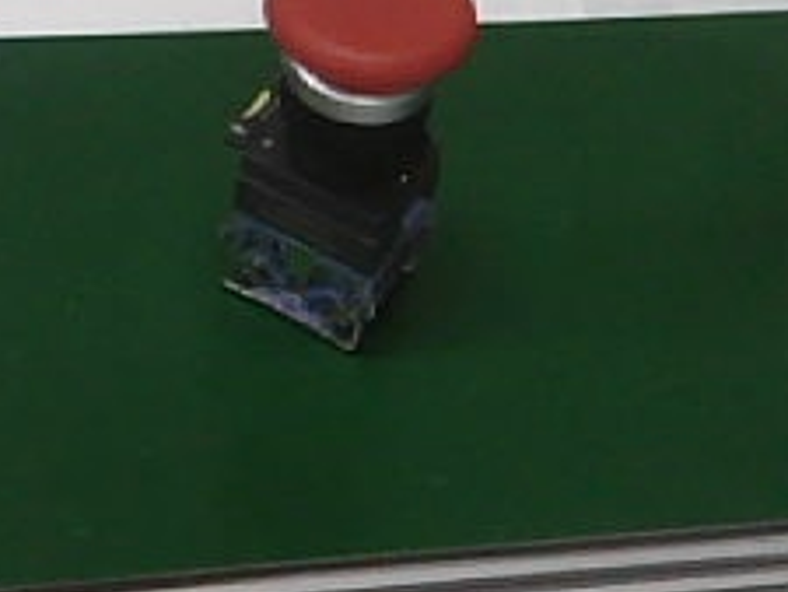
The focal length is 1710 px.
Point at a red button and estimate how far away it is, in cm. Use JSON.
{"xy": [365, 8], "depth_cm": 29.4}
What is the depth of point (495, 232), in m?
0.377
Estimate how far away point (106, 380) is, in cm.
34.5
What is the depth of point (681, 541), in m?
0.338
